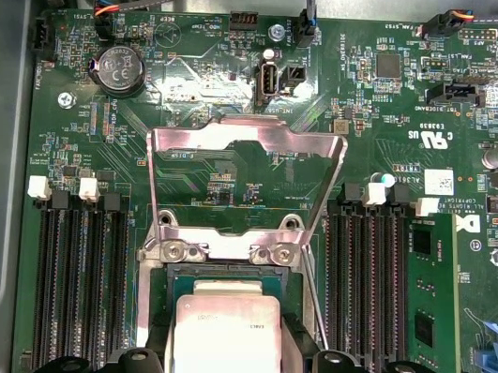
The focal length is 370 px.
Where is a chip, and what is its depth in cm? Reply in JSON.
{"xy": [388, 62], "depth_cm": 17.0}
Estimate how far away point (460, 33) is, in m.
0.17
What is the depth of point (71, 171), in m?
0.17
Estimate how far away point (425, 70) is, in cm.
17.0
